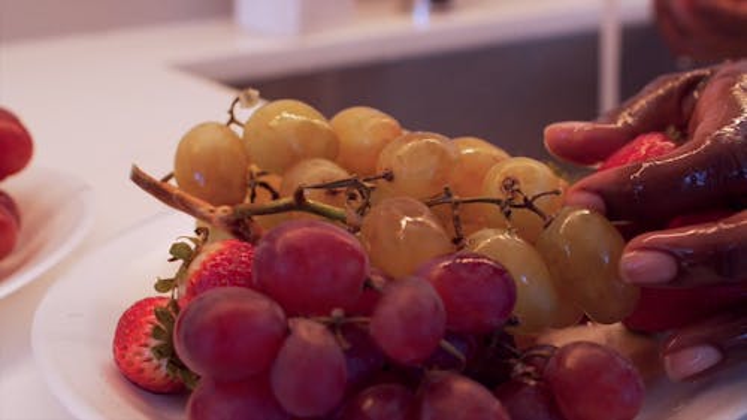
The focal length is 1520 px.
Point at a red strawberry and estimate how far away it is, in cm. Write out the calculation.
Pixel: (147, 346)
Edge pixels: (141, 299), (156, 392)
Apparent size = √((156 − 141)² + (392 − 299)²) = 94 px
Physical size ≈ 2.3 cm
Depth = focal length × physical size ÷ apparent size = 1520 × 2.3 ÷ 94 = 37.2 cm
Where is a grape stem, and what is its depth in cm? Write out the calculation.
Pixel: (235, 212)
Edge pixels: (130, 178), (345, 221)
Apparent size = √((345 − 130)² + (221 − 178)²) = 219 px
Physical size ≈ 5.2 cm
Depth = focal length × physical size ÷ apparent size = 1520 × 5.2 ÷ 219 = 36.1 cm
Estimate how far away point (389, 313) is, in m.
0.32
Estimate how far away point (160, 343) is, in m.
0.36
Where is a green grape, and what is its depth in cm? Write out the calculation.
Pixel: (587, 263)
Edge pixels: (560, 210), (620, 320)
Apparent size = √((620 − 560)² + (320 − 210)²) = 125 px
Physical size ≈ 3.1 cm
Depth = focal length × physical size ÷ apparent size = 1520 × 3.1 ÷ 125 = 37.7 cm
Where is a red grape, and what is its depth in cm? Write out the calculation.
Pixel: (310, 266)
Edge pixels: (254, 259), (366, 274)
Apparent size = √((366 − 254)² + (274 − 259)²) = 113 px
Physical size ≈ 2.5 cm
Depth = focal length × physical size ÷ apparent size = 1520 × 2.5 ÷ 113 = 33.6 cm
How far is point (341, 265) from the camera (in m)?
0.33
